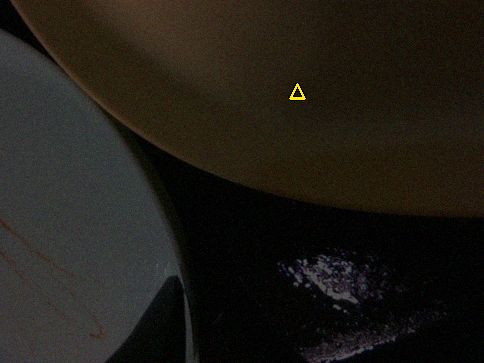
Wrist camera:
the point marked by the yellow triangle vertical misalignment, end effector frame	58 millimeters up
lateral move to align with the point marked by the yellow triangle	25 millimeters to the right
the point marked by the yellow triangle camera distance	78 millimeters
